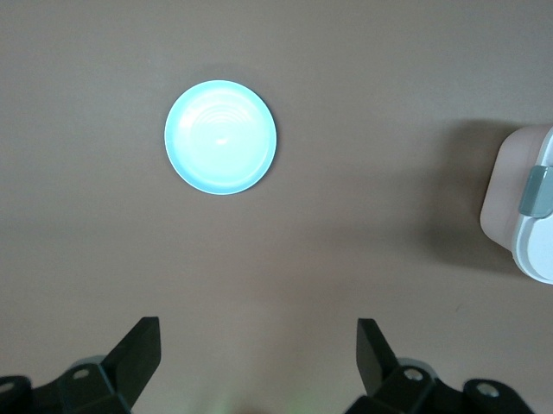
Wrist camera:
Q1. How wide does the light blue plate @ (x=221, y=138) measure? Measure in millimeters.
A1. Somewhere near 186 mm.

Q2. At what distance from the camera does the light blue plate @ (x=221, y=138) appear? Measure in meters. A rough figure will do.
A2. It's 0.56 m away.

